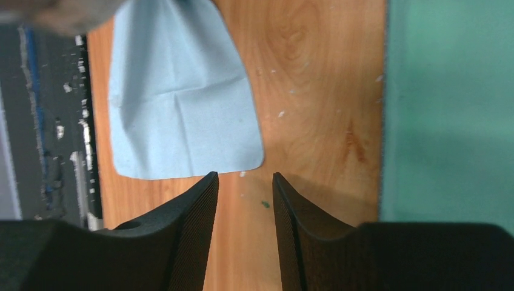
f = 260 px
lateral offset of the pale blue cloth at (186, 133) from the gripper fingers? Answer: left 4.2cm
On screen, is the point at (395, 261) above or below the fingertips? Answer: below
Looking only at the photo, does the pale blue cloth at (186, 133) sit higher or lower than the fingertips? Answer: higher
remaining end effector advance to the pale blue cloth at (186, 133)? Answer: 4.2cm
